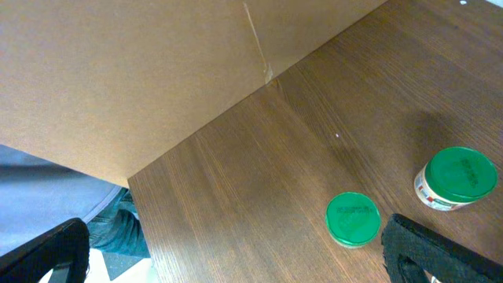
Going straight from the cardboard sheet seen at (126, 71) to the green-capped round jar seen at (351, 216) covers 14.7 in.
